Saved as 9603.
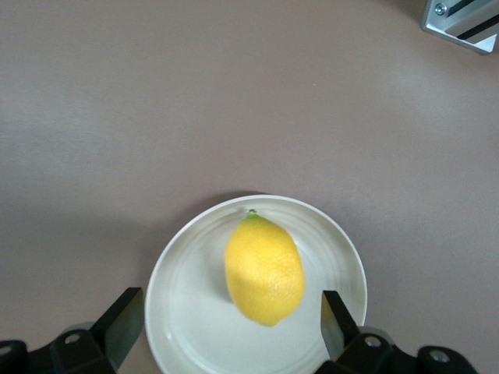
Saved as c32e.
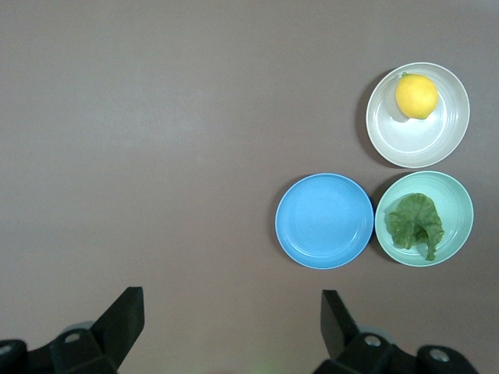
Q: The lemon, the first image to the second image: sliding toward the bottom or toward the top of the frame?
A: toward the top
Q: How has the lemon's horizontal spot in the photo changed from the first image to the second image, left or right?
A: right
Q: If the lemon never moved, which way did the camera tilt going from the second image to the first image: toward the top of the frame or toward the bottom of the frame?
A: toward the top of the frame
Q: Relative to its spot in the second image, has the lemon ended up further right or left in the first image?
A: left
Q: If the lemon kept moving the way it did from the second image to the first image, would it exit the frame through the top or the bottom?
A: the bottom
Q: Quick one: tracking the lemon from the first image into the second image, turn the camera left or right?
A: right
